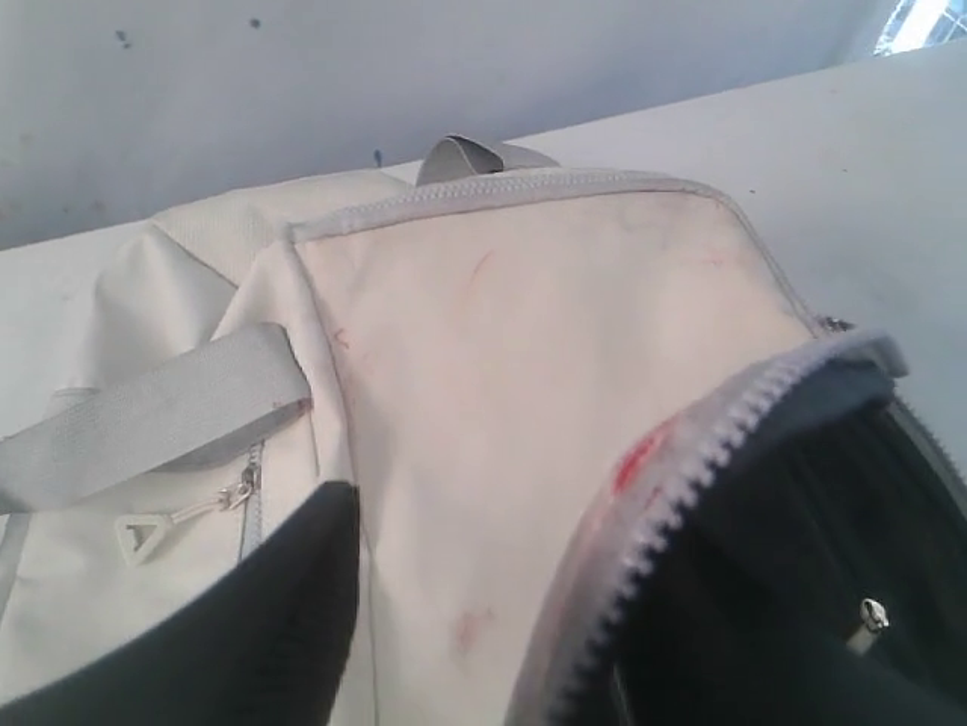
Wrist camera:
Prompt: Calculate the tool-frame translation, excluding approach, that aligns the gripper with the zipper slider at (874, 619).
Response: right 15.3 centimetres and down 13.9 centimetres

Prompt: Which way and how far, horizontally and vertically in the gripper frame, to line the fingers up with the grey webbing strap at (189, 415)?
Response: left 13.0 centimetres and down 7.9 centimetres

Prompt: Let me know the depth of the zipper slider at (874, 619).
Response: 29.6 centimetres

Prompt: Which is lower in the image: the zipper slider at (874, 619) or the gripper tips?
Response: the zipper slider at (874, 619)

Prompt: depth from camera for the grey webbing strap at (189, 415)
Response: 32.9 centimetres

